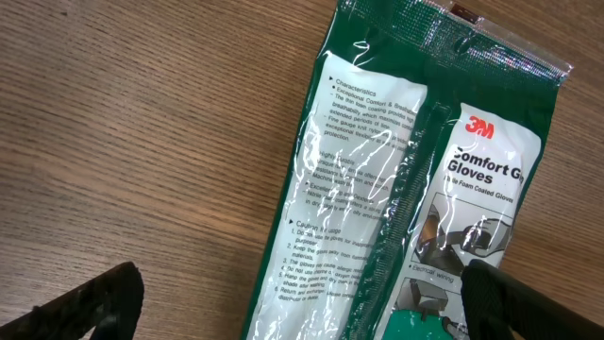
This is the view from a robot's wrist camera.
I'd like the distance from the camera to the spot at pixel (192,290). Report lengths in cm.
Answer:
Approx. 15.2 cm.
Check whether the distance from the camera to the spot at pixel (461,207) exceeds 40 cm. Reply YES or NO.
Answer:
NO.
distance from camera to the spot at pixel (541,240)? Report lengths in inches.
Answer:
Approx. 7.4 in.
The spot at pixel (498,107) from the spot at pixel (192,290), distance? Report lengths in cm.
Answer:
Approx. 18.3 cm.
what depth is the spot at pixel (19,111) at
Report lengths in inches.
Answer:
Approx. 5.1 in.
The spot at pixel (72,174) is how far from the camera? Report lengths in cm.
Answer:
Approx. 13.6 cm.
